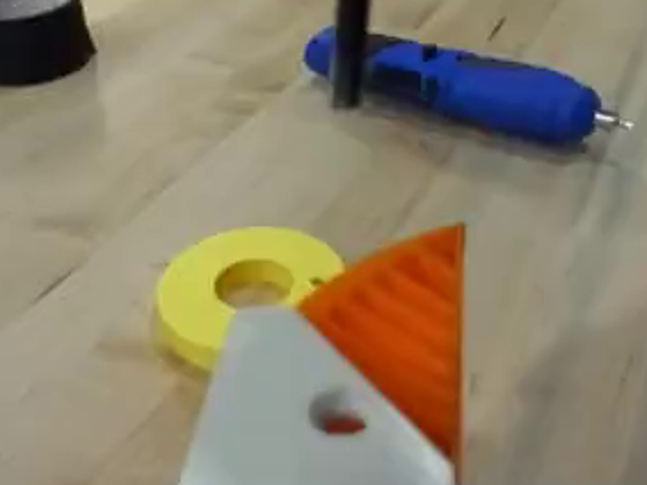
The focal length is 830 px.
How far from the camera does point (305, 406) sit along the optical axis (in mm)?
133

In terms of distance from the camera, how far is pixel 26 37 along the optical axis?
582 millimetres

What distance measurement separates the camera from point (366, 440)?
12.8cm

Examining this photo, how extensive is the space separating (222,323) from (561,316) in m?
0.162

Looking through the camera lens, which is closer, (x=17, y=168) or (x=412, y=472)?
(x=412, y=472)

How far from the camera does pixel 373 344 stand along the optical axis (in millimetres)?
155

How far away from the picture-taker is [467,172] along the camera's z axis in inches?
19.87

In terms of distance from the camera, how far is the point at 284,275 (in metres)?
0.418

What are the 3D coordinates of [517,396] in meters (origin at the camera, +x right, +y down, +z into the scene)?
(0.086, 0.069, 0.364)

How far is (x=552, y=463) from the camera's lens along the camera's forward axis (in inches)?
13.22

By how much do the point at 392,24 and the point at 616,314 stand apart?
360 mm

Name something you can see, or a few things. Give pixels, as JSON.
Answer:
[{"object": "screw", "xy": [348, 40]}]

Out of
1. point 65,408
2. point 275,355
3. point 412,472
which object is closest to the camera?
point 412,472

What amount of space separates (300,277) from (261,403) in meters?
0.274

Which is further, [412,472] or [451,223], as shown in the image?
[451,223]

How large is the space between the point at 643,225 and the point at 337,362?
0.364 meters

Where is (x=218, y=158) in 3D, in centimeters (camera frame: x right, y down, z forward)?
(-6.3, -5.1, 52.2)

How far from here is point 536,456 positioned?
1.110 feet
